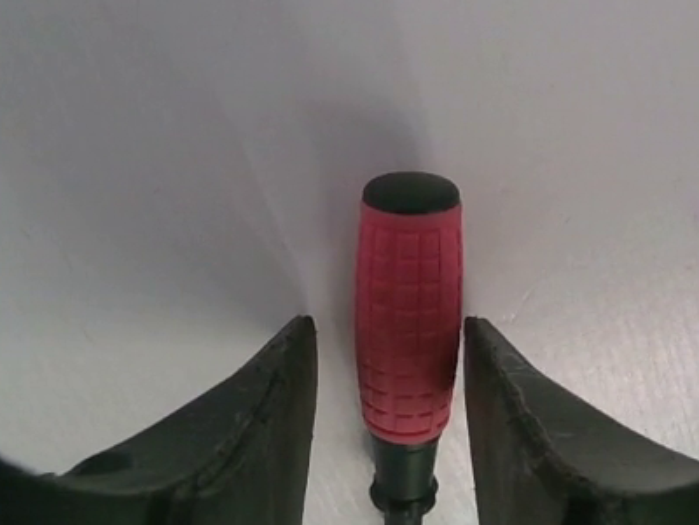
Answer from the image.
Kindly provide the distance between the loose screwdriver @ x=409, y=284 and the surface at x=371, y=123. A rough figure will do.
=> Looks like 3cm.
Measure the surface at x=558, y=391 to the surface at x=404, y=515, straight line. A rough figure will do.
=> Just about 7cm.
I wonder if the surface at x=558, y=391 is further away from the camera than the surface at x=687, y=163. (yes/no)
=> No
Find the difference in distance from the camera, the surface at x=477, y=368 versus the surface at x=103, y=469. A rough figure will do.
=> Close to 5cm.
Which of the surface at x=540, y=25 and the surface at x=404, y=515 is at the greater distance from the camera?
=> The surface at x=404, y=515 sits farther back.
Judge whether the loose screwdriver @ x=409, y=284 lies more than 7.2cm away from the camera. (yes/no)
=> Yes
